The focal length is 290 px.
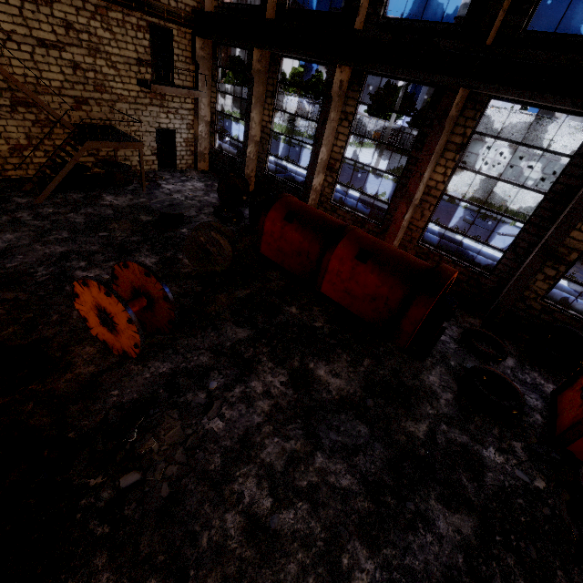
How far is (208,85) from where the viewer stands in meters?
16.2

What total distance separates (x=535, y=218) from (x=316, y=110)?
38.7 m

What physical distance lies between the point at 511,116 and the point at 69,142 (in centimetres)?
3349

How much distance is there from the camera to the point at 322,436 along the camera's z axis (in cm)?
604

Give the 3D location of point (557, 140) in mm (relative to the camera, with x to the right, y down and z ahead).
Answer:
(22609, -12792, 24734)

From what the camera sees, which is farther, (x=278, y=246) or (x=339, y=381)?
(x=278, y=246)

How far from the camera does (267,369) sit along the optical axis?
23.6ft

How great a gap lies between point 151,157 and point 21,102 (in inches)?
219

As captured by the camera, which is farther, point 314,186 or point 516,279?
point 314,186

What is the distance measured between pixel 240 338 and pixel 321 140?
9240 mm

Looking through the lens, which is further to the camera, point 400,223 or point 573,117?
point 573,117

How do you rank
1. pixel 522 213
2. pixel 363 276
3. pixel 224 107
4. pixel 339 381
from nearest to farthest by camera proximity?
pixel 339 381 < pixel 363 276 < pixel 522 213 < pixel 224 107

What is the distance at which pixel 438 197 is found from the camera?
10.9 meters

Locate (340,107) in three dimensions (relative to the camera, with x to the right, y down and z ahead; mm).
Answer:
(2004, -7546, 11984)

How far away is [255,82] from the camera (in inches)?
533

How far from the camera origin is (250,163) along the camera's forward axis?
15.8 metres

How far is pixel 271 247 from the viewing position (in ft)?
35.6

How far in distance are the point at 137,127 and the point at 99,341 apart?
13.3m

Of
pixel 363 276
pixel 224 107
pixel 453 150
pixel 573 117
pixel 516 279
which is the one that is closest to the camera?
pixel 363 276

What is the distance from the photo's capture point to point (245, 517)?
15.1 ft

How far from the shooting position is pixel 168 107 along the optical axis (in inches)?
618

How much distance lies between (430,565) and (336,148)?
1341 cm

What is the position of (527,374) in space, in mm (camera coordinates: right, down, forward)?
(7305, 2576, 9008)
